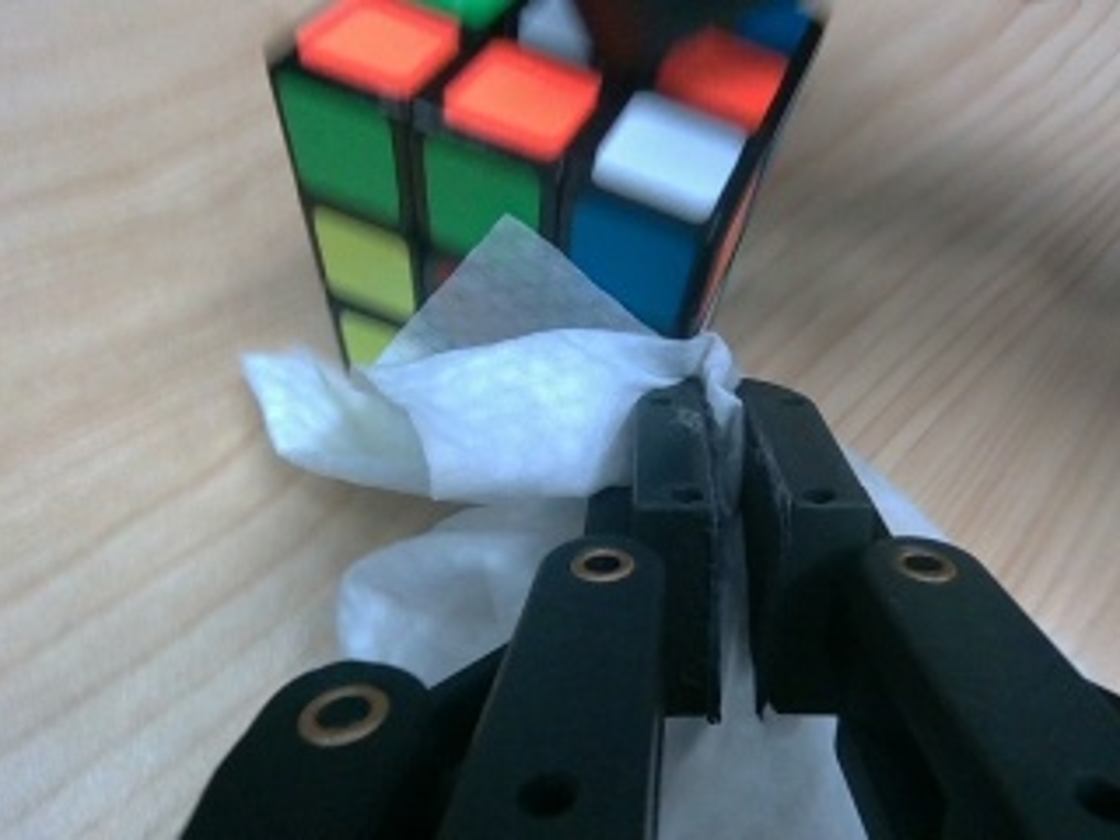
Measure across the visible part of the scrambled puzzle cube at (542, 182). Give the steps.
Actual size ≈ 6.0 cm
Endpoints: (299, 182), (757, 182)
Size in pixels = 757 − 299 = 458 px
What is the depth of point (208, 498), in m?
0.113
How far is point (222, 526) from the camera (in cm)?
11.2
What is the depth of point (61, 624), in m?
0.101
